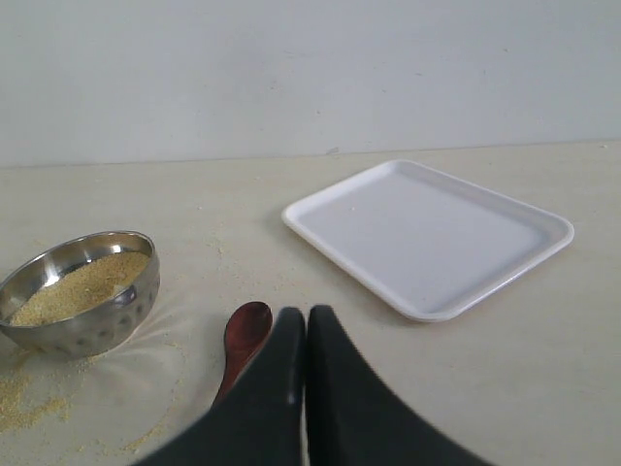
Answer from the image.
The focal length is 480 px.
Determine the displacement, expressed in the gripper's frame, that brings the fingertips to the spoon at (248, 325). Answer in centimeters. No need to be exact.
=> left 5 centimeters; down 16 centimeters; forward 24 centimeters
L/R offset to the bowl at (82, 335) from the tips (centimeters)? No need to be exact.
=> left 17 centimeters
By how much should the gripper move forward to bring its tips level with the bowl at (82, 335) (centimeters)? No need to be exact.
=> 22 centimeters
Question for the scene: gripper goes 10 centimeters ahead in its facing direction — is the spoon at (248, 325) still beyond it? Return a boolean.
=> true
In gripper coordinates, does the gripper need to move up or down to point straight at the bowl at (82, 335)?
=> down
